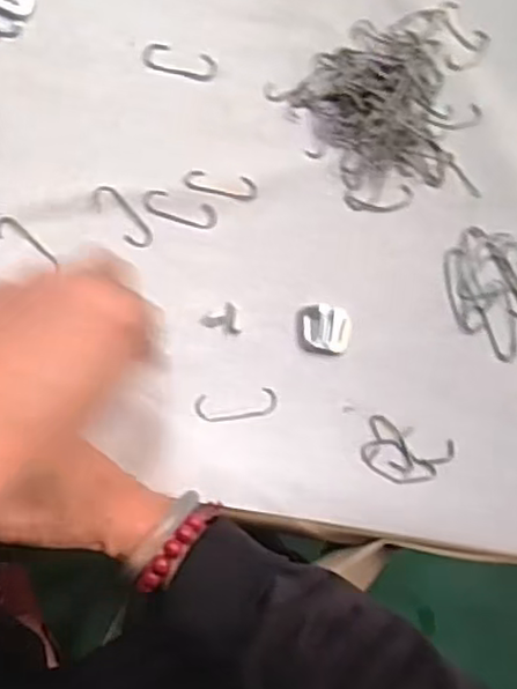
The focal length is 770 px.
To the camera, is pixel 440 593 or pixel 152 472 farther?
pixel 440 593

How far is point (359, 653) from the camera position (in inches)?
14.16

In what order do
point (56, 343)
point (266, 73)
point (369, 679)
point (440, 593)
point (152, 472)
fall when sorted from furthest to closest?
point (440, 593) > point (266, 73) > point (152, 472) > point (369, 679) > point (56, 343)

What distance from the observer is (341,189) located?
47.0 cm

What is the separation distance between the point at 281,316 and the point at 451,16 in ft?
0.698

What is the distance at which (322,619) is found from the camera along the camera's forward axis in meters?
0.364

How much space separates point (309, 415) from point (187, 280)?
0.351ft

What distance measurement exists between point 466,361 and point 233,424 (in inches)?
5.71

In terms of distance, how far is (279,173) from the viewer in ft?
1.531

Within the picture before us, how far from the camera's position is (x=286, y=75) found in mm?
477

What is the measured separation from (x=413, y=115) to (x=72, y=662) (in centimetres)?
93.7

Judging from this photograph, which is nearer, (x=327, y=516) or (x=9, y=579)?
(x=327, y=516)

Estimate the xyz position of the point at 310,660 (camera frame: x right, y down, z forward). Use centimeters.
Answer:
(2.5, 15.1, 35.4)

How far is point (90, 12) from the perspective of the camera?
1.546ft

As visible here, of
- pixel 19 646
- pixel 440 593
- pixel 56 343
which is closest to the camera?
pixel 56 343

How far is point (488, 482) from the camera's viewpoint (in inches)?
17.88

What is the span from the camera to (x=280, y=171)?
0.466 m

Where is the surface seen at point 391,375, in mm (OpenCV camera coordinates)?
(79, 19, 457)

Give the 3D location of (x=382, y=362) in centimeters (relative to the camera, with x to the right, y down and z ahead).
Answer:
(7.3, 1.2, 45.8)

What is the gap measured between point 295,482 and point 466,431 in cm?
10.5

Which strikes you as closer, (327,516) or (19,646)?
(327,516)

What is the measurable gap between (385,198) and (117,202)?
16.0 centimetres

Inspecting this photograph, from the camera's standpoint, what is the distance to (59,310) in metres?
0.302
